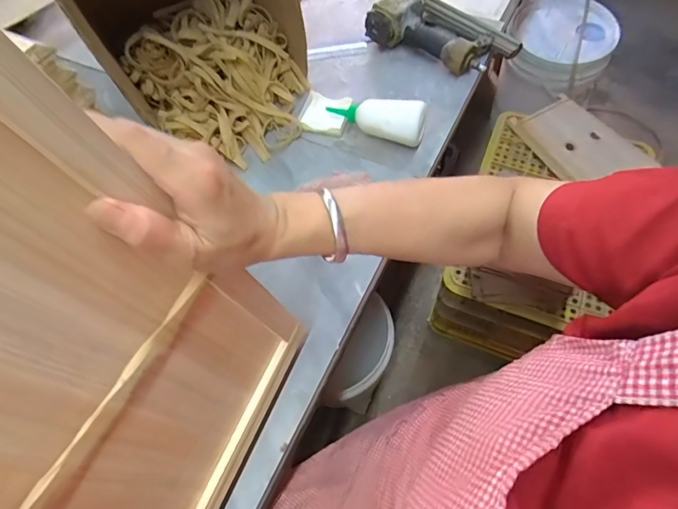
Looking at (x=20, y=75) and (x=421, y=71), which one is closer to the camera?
(x=20, y=75)

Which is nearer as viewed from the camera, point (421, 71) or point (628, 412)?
point (628, 412)

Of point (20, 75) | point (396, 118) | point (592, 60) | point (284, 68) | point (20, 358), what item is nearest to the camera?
point (20, 75)

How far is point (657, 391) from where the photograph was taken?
18.5 cm

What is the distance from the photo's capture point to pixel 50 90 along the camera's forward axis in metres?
0.193

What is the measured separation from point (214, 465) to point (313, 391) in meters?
0.126

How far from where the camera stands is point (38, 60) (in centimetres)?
50.4

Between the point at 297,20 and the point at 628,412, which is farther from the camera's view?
the point at 297,20

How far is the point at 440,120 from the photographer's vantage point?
64.3cm

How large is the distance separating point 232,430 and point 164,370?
138 mm

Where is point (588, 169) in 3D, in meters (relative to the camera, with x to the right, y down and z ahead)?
(0.631, -0.214, 1.040)

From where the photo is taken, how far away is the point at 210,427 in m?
0.397

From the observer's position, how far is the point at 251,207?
0.288 m

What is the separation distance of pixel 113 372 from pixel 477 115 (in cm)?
141.6

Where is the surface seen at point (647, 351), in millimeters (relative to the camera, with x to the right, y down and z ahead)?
(147, 46, 198)

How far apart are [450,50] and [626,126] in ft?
4.126

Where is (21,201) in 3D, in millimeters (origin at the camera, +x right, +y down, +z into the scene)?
(-149, -25, 204)

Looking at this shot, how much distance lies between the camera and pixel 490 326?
1.021m

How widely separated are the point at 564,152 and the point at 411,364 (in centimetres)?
67.8

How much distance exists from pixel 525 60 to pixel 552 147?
0.903 ft

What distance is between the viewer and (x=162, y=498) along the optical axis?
36.1 centimetres

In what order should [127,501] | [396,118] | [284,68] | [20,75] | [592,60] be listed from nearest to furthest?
[20,75] → [127,501] → [396,118] → [284,68] → [592,60]

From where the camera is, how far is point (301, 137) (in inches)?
26.26
